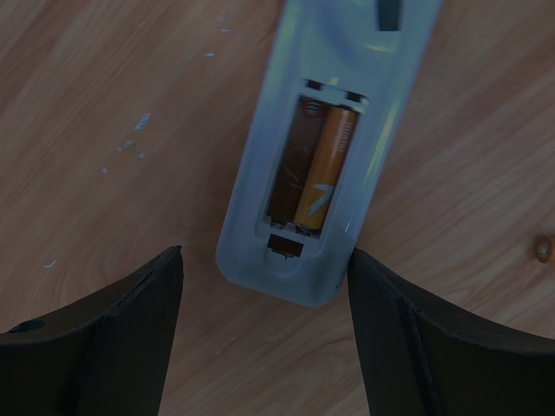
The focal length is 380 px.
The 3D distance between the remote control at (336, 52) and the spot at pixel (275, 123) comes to 3 centimeters.
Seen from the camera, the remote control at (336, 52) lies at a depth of 12 centimeters.
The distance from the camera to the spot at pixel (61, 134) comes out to 16 centimeters.
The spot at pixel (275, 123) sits 12 centimeters from the camera.
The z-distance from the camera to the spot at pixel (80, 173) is 16 centimeters.
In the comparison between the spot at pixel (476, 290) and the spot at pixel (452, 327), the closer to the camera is the spot at pixel (452, 327).
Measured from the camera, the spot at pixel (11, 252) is 17 centimeters away.
